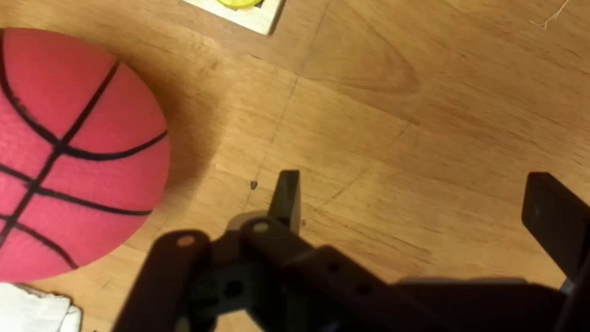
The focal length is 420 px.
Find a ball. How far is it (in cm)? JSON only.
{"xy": [58, 160], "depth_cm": 16.0}
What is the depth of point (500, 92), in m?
0.262
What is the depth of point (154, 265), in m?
0.098
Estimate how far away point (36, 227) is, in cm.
16.0
